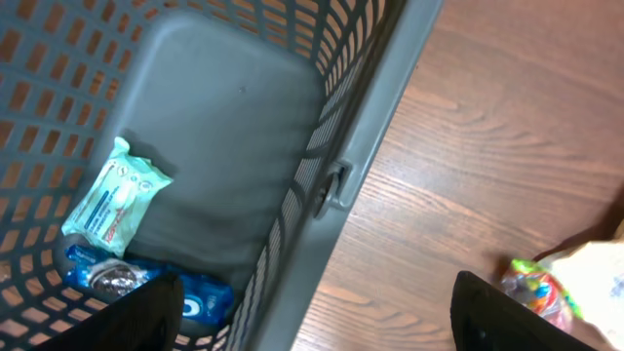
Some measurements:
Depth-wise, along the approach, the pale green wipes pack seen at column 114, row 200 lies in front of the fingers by 230 mm.
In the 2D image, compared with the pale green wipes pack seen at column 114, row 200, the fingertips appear lower.
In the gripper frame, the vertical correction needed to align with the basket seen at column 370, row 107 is 40 mm up.
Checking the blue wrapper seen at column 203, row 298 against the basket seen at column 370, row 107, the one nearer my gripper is the basket.
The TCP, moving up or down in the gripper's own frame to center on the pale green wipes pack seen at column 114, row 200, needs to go 104 mm down.
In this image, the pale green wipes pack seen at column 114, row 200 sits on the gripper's left.
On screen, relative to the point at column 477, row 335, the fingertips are higher.
